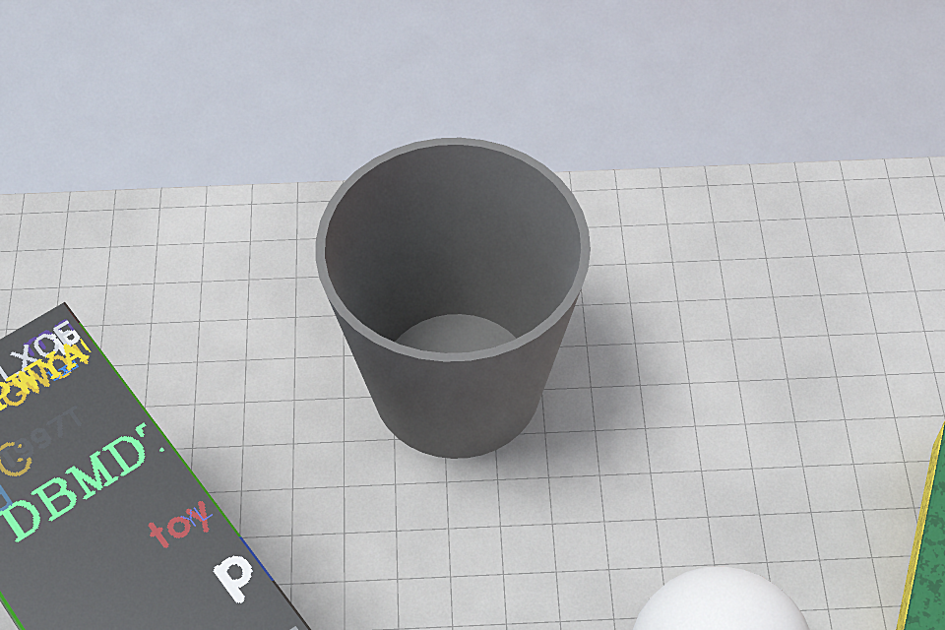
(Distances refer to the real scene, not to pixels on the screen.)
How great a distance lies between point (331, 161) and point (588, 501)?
115.8cm

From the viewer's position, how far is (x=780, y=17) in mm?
1786

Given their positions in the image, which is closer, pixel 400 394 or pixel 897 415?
pixel 400 394

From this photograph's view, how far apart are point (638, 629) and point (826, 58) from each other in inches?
53.35

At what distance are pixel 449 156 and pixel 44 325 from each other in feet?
0.471

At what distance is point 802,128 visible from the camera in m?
1.700

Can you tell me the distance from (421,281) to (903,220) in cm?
19.0

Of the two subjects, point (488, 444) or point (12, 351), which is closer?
point (12, 351)

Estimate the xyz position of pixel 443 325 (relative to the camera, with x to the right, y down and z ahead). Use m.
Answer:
(-0.011, 0.004, 0.594)

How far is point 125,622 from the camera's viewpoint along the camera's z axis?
0.428 metres

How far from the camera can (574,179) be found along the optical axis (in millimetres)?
635

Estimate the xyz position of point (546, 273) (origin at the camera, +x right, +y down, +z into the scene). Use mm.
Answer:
(25, -14, 552)

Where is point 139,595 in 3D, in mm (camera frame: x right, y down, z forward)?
(-89, 74, 432)

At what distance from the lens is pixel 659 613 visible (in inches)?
19.15

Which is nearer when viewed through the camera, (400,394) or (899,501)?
(400,394)

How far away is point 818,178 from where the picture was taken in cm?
63.5

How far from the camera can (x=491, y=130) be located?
66.99 inches

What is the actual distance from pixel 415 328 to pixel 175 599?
18.6cm

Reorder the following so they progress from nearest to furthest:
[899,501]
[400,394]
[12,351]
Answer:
[12,351], [400,394], [899,501]

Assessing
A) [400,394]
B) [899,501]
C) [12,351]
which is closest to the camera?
[12,351]

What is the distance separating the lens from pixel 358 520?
55.6 cm

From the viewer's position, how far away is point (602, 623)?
534 millimetres

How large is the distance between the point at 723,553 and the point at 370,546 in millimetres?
119
